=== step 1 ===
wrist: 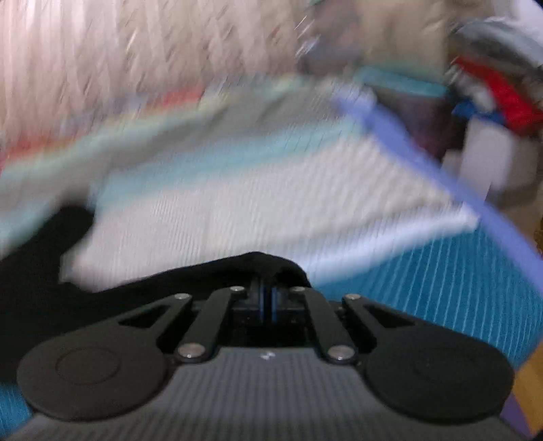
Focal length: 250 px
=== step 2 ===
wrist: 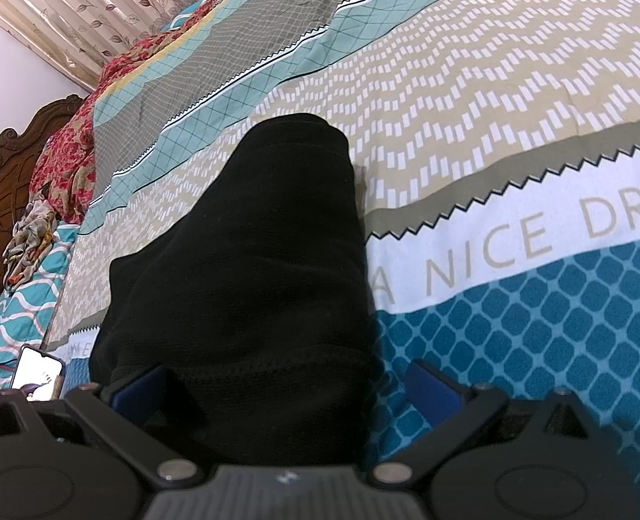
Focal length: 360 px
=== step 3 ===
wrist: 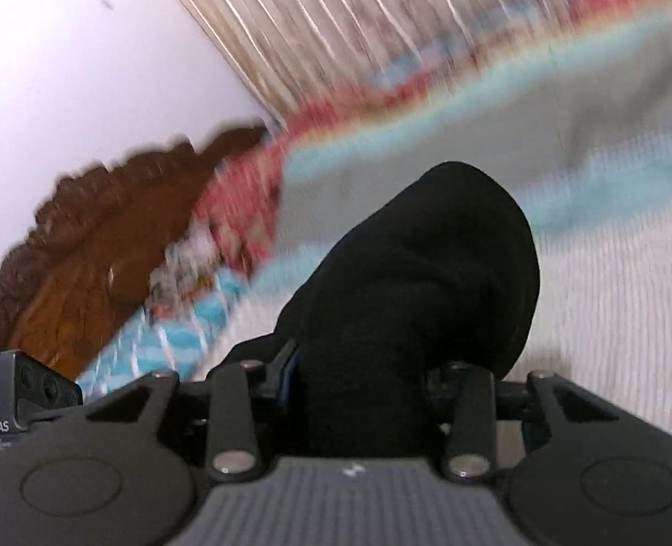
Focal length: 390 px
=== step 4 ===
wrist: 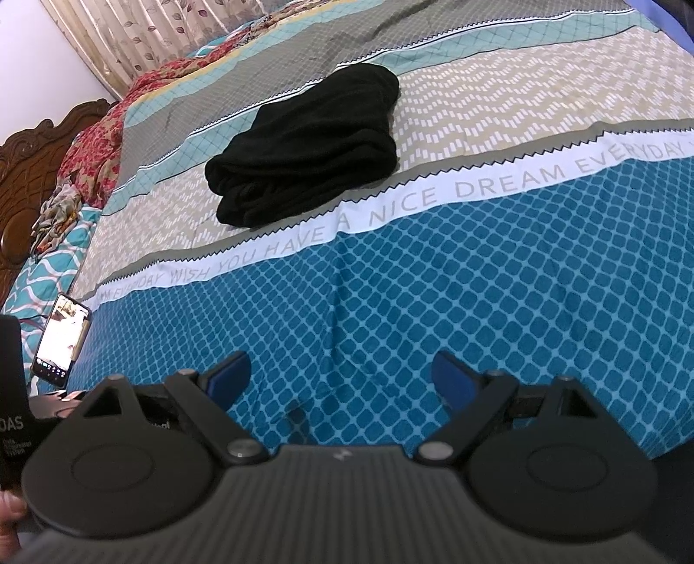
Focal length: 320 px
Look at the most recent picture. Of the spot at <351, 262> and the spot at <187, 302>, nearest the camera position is the spot at <351, 262>.
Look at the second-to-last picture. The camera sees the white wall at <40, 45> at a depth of 0.842m.
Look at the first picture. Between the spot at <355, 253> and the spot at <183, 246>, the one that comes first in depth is the spot at <355, 253>.
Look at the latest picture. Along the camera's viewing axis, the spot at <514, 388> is 0.073m out.
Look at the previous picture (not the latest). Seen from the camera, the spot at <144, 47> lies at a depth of 1.105m.
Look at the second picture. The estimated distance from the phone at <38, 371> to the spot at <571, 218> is 0.615m.
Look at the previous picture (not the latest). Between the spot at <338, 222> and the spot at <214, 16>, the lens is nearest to the spot at <338, 222>.
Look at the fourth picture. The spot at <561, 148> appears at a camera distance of 0.200m.
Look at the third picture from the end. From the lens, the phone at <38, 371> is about 0.399m away.
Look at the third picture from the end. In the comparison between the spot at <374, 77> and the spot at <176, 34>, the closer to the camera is the spot at <374, 77>.
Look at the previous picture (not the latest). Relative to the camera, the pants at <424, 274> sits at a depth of 0.117m.
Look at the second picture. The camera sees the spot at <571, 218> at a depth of 0.112m.
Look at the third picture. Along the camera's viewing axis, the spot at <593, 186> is 0.351m out.
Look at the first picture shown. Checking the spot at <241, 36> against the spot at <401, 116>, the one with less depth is the spot at <401, 116>.
